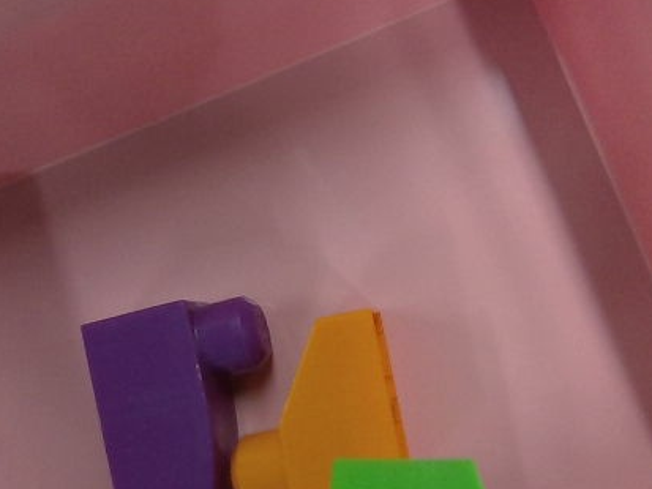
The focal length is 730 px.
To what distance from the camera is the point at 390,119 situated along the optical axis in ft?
0.903

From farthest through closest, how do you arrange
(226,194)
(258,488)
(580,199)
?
(226,194) → (580,199) → (258,488)

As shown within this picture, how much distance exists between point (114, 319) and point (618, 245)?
0.580 feet

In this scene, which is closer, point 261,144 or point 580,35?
point 580,35

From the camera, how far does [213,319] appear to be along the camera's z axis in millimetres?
247

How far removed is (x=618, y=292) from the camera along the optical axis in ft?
0.831

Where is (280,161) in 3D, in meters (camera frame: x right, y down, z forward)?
(-0.017, -0.032, 0.281)

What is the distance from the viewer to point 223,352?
244 mm

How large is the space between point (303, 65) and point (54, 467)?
0.182 meters

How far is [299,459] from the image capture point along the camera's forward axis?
0.233 metres

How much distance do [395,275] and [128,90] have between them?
0.117 metres

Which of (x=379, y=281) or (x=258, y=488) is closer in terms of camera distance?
(x=258, y=488)

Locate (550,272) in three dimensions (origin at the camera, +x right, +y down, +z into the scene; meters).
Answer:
(0.080, 0.010, 0.258)

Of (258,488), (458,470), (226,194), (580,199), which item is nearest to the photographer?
(458,470)

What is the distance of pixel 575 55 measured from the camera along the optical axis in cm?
25.8

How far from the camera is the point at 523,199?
0.863 ft

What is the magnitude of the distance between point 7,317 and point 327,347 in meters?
0.139

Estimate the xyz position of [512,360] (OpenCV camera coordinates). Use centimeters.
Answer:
(6.6, 4.1, 25.6)

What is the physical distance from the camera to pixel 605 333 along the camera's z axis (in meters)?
0.252

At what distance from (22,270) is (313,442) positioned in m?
0.141

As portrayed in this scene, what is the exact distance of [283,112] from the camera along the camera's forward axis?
0.283 metres

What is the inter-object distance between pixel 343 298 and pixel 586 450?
0.329 ft

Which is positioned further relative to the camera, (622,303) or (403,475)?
(622,303)
